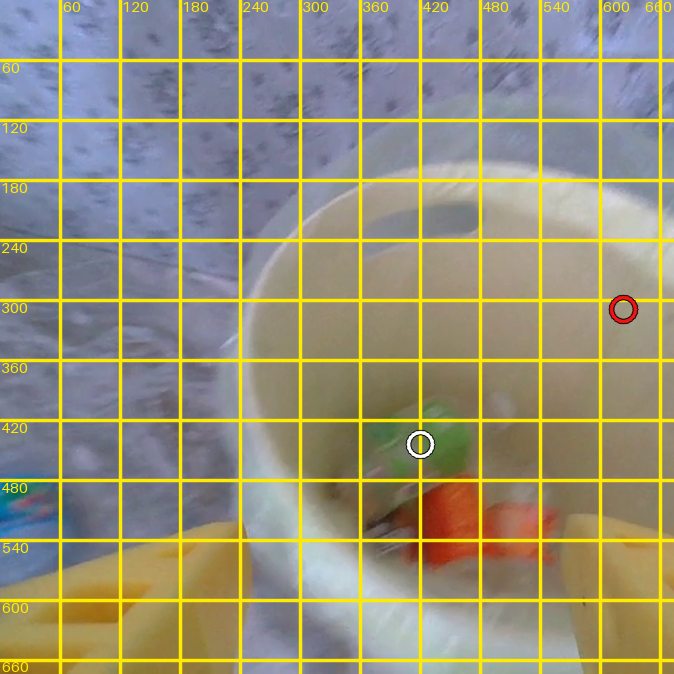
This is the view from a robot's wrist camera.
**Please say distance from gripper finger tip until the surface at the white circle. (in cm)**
32.0

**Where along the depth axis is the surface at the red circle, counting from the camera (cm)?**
35.6

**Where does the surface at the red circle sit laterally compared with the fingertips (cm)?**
right: 14.5

